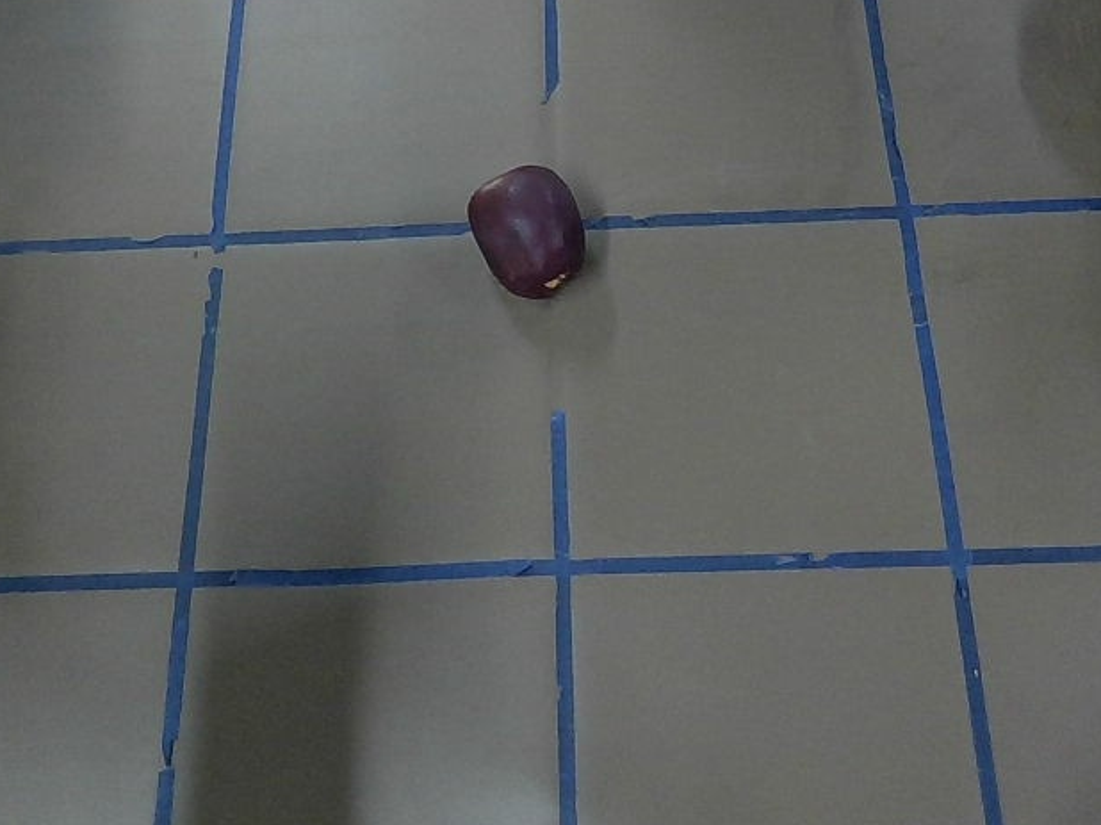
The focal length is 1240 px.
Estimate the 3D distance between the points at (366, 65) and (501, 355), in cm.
25.7
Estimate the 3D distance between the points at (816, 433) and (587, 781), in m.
0.259
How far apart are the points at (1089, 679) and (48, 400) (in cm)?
69.0
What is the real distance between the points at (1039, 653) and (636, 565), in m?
0.245
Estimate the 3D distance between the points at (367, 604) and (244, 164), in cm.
33.3
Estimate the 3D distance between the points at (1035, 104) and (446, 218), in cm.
43.5
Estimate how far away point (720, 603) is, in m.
0.772
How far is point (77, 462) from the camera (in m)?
0.832
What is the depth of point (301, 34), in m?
0.960
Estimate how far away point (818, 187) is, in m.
0.887
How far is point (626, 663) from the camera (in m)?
0.761
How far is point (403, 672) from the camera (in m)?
0.767
